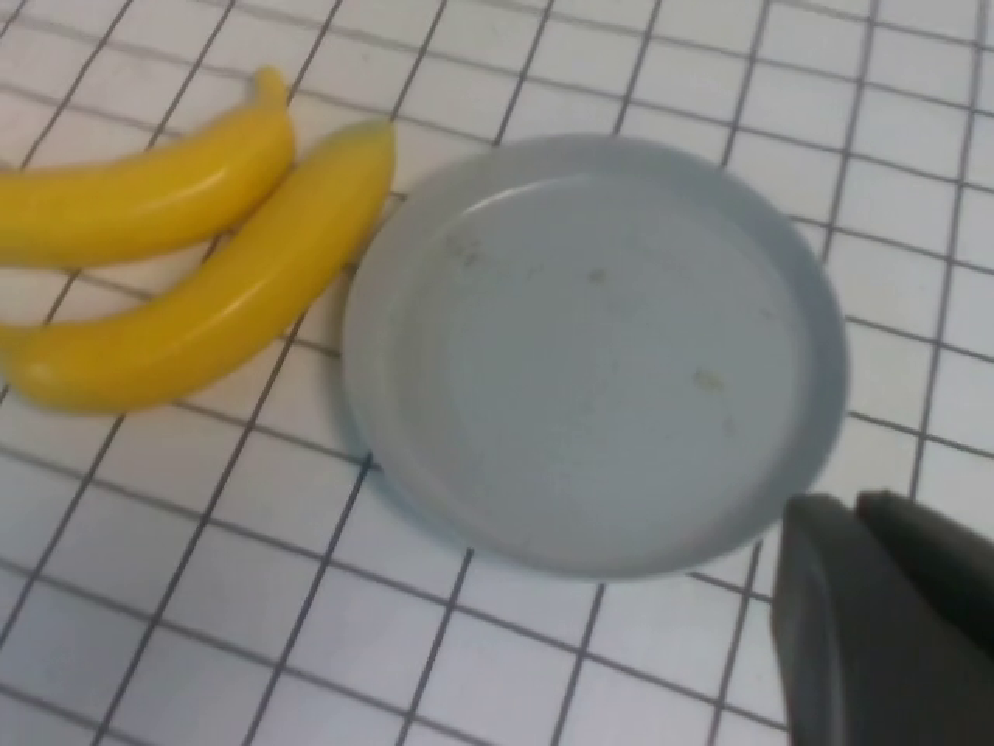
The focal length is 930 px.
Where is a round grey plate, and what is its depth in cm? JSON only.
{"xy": [595, 342], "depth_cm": 35.2}
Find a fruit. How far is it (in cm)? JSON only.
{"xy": [146, 356], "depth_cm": 33.0}
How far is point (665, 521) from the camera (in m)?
0.324
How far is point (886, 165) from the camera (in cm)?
38.4
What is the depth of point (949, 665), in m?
0.076
